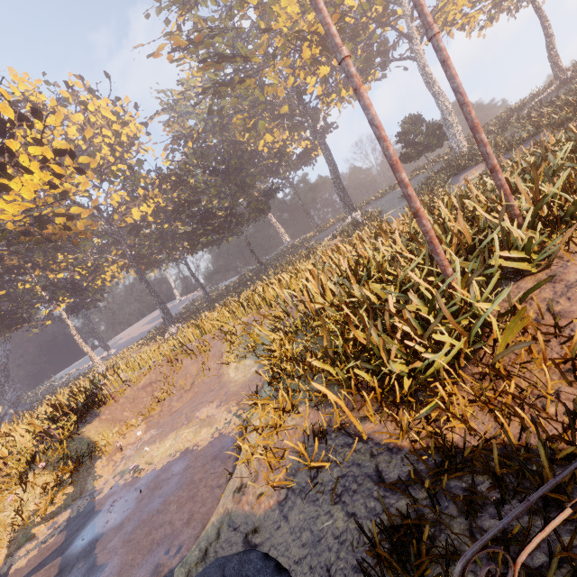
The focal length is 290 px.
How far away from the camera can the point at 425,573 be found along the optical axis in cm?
216

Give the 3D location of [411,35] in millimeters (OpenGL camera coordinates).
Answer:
(11557, 23749, -27094)

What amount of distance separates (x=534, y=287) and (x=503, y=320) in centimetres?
63

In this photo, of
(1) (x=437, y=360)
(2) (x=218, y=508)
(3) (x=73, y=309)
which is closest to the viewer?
(1) (x=437, y=360)

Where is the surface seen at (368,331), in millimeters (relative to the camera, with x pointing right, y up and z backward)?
(1252, -672, -4527)

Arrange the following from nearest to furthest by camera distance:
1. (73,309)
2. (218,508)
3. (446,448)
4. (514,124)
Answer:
1. (446,448)
2. (218,508)
3. (514,124)
4. (73,309)

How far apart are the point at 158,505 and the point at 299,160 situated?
51060 millimetres

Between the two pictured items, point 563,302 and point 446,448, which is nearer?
point 446,448

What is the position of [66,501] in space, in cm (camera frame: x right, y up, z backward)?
(-644, -618, -836)

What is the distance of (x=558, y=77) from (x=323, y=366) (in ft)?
129

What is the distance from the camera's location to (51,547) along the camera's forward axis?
6598 millimetres

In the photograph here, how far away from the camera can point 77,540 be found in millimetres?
6340

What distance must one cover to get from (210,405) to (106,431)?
14.0 ft

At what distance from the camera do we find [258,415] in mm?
5422

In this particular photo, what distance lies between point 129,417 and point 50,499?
321 cm

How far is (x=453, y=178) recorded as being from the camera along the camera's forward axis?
22.5 m

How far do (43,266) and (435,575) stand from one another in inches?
1800

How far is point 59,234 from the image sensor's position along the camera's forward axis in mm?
25656

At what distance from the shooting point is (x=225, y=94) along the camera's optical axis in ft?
106

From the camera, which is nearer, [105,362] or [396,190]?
[396,190]

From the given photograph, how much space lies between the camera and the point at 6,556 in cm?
722

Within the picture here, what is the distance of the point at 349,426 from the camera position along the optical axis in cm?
416

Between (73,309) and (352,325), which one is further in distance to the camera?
(73,309)
